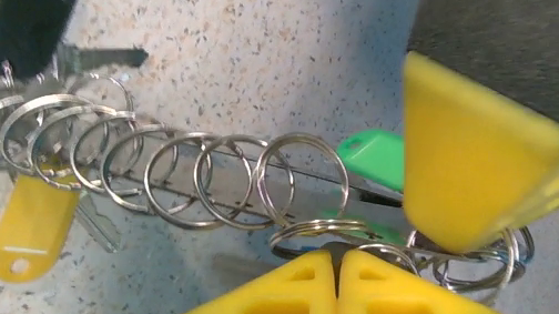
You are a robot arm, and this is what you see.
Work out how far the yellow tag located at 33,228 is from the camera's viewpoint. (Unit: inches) 6.4 inches.
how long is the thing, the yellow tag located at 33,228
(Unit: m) 0.036 meters.
